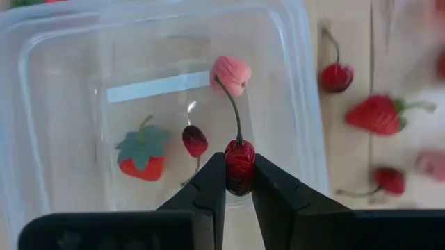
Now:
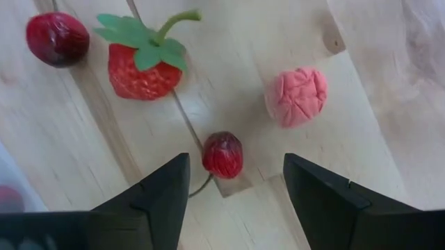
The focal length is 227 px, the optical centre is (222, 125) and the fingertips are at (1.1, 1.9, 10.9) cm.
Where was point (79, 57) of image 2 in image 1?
[341, 91]
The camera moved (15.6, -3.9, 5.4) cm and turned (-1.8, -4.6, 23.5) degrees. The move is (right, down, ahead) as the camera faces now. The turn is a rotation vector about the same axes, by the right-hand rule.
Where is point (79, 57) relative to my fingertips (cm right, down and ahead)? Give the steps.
In image 1: (341, 91)
Lens distortion: small
With the camera's turn undone = (341, 91) rotated by (1.8, 4.6, -23.5) degrees = (339, 31)
Shift in x = 339 - 79 = 260 px
Pixels from centre = 339 - 222 = 117 px
Depth = (focal length * move right - pixels from centre * move ahead) / shift = (227 * 15.6 - 117 * 5.4) / 260 = (3541.2 - 631.8) / 260 = 2909.4 / 260 = 11.2 cm
Right of the camera = (x - centre x) * depth / focal length = (79 - 222) * 11.2 / 227 = -7.1 cm
Down from the camera = (y - centre y) * depth / focal length = (57 - 125) * 11.2 / 227 = -3.4 cm
Offset = (right, down, depth) - fingertips = (-7.1, -3.4, 11.2) - (1.1, 1.9, 10.9) = (-8.2, -5.3, 0.3) cm
Between the fingers? no
